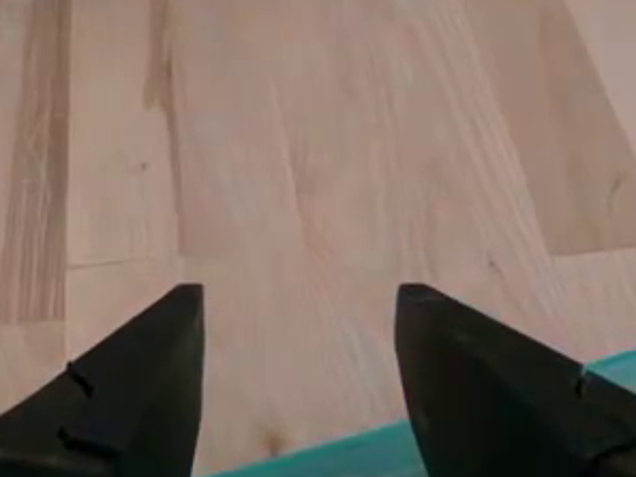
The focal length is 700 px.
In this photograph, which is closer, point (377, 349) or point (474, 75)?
point (377, 349)

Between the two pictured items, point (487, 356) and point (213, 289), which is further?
point (213, 289)

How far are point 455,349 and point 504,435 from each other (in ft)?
0.04

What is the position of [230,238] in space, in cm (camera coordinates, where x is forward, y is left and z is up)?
(27.5, 3.5, 0.0)

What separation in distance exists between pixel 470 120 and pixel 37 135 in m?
0.19

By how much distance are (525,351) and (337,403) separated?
172 mm

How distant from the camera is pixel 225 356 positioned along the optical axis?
25.5 cm

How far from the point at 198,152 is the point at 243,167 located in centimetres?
2.1

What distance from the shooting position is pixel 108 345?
0.263ft

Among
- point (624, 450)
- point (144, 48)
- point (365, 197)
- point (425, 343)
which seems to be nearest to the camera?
point (624, 450)

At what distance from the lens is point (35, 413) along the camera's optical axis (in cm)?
6.4

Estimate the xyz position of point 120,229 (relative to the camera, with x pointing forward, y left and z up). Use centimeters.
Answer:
(27.3, 7.9, 0.3)

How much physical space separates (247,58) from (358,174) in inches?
3.05

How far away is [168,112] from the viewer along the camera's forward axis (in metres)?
0.30

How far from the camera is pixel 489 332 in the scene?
0.09 m

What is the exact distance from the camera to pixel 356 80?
31.1 centimetres

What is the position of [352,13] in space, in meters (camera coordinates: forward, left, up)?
(0.328, -0.016, 0.107)

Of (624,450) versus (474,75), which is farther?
(474,75)

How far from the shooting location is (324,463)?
0.23 m

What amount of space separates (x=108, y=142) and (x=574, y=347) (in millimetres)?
200

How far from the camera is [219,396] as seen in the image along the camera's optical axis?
0.25 meters

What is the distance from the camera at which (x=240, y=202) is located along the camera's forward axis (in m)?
0.28

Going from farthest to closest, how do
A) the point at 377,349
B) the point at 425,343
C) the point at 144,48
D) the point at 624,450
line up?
the point at 144,48, the point at 377,349, the point at 425,343, the point at 624,450
